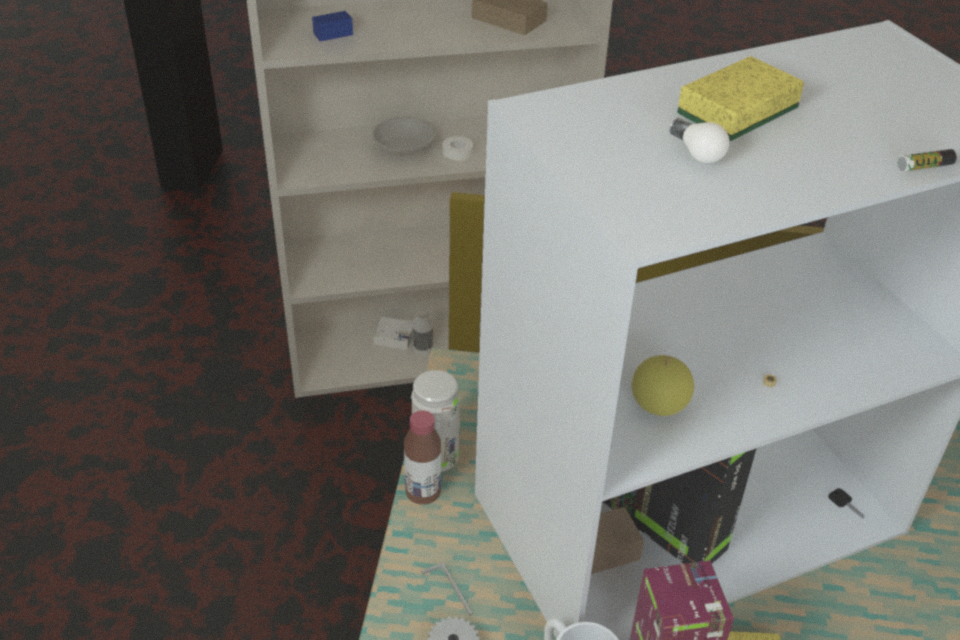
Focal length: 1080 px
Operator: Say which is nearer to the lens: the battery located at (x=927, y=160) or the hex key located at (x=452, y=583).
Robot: The battery
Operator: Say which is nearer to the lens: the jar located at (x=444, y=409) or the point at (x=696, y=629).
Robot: The point at (x=696, y=629)
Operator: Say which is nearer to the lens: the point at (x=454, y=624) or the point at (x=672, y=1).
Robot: The point at (x=454, y=624)
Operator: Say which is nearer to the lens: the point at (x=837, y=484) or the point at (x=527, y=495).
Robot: The point at (x=527, y=495)
